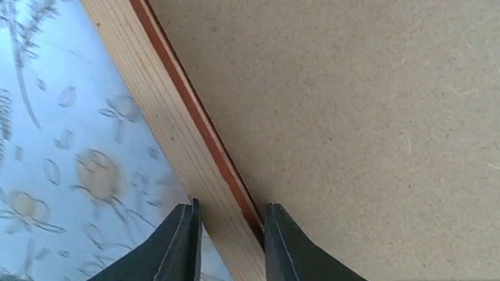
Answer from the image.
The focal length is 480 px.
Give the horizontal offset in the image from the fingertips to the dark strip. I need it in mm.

9 millimetres left

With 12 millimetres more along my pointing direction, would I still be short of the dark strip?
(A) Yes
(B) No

A

